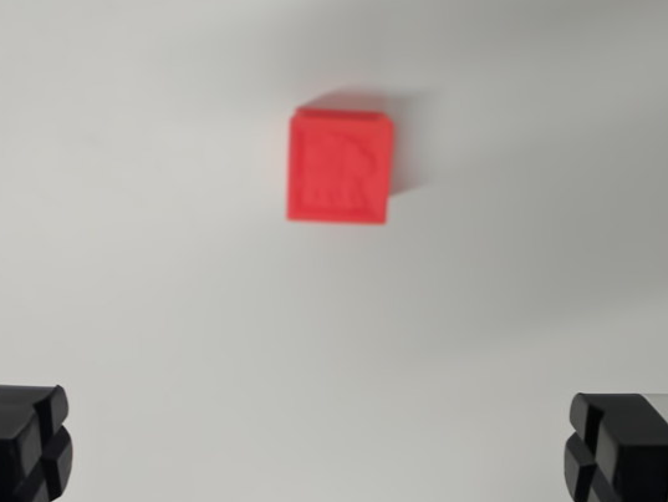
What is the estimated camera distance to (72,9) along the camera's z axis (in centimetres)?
35.6

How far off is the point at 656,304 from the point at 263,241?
0.253 meters

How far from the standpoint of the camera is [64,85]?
14.52 inches

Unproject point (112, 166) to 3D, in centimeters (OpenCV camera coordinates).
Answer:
(-13.5, -5.2, 38.3)

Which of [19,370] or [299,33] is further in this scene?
[19,370]

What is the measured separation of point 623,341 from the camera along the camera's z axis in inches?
16.29

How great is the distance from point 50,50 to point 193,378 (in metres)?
0.222

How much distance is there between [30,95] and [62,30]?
0.043 metres

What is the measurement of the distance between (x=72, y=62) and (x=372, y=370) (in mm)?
265

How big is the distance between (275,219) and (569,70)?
193 mm

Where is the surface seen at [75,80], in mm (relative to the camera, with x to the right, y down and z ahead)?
(-151, -100, 368)

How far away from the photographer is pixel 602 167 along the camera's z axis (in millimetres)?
378

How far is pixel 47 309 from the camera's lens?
1.355 ft

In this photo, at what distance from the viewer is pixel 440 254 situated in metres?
0.397

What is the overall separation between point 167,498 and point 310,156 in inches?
11.16

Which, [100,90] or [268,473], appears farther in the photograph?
[268,473]

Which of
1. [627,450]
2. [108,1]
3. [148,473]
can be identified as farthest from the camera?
[148,473]

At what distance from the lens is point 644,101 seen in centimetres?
36.6

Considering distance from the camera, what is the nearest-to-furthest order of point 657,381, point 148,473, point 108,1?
point 108,1 < point 657,381 < point 148,473

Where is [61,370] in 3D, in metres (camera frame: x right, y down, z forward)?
(-0.183, 0.080, 0.427)

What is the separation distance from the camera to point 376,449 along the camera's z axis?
0.442 m

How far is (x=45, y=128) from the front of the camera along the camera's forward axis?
377 millimetres
